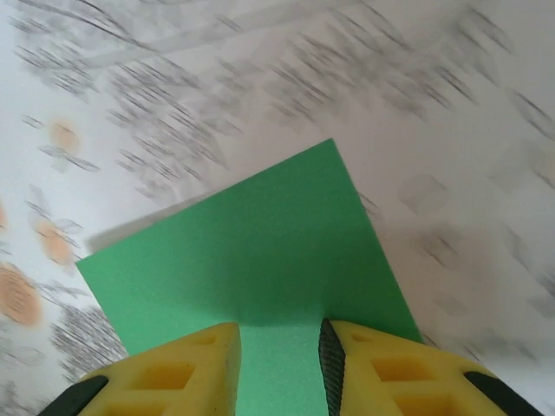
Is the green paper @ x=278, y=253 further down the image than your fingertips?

no

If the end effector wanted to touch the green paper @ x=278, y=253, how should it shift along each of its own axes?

left: 0.1 cm; up: 2.3 cm; forward: 0.7 cm

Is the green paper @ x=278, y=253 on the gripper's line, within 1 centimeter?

no

